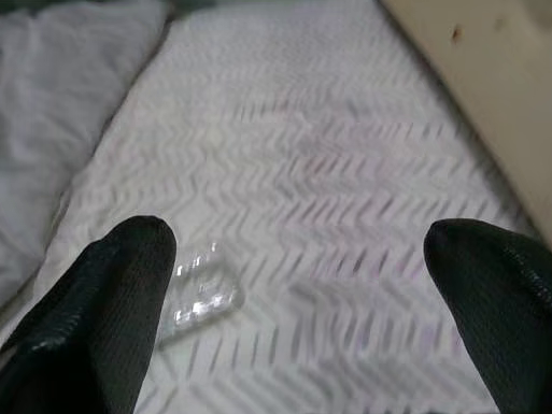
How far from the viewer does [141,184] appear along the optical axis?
19.45 inches

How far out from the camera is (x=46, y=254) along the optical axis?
16.67 inches

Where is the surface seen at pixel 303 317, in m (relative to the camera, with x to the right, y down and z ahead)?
(0.022, 0.089, 0.349)

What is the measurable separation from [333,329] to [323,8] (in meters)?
0.700

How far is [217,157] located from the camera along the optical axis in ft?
1.698

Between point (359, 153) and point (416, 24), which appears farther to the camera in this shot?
point (416, 24)

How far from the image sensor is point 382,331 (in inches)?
13.18

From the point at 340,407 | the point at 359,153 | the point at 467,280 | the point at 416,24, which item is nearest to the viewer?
the point at 467,280

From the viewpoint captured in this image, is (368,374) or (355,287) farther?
(355,287)

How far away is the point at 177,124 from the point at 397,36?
409 millimetres

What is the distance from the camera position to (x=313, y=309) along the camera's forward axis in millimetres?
353

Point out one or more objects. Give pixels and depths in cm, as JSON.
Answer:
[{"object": "bottle", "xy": [199, 293], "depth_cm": 37.5}]

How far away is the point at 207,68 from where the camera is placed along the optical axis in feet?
2.296

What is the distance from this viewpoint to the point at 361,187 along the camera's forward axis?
45.8 cm

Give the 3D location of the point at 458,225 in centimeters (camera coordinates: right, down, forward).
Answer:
(3.9, 0.4, 9.3)

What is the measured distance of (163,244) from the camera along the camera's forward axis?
0.096 metres

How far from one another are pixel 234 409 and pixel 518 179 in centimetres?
30.3

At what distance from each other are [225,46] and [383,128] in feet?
1.189
